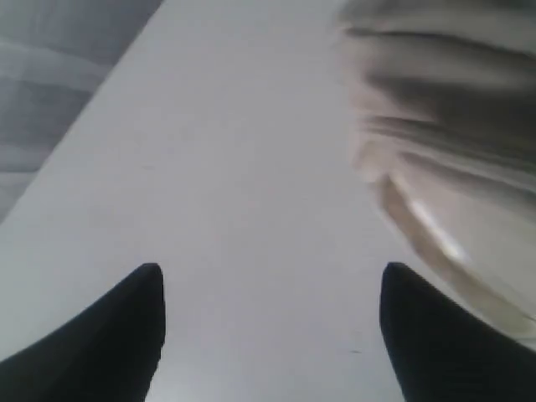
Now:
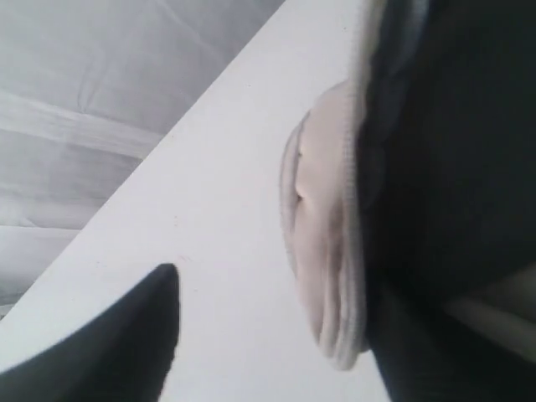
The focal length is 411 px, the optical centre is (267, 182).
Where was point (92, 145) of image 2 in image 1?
[44, 80]
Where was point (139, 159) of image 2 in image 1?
[92, 95]
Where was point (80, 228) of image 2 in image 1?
[34, 171]
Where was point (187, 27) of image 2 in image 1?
out of view
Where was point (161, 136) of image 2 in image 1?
[112, 70]
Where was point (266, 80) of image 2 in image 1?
out of view
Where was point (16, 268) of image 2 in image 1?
out of view
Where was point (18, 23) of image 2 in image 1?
out of view
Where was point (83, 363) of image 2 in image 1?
on the gripper
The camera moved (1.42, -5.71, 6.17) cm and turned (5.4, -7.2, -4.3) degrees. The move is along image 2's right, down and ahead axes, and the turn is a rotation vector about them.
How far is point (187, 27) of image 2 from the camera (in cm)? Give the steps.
Same point in image 1: out of view, so can't triangulate
Depth ≈ 50.8 cm
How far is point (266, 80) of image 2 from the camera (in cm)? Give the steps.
Same point in image 1: out of view, so can't triangulate
Depth ≈ 41.2 cm
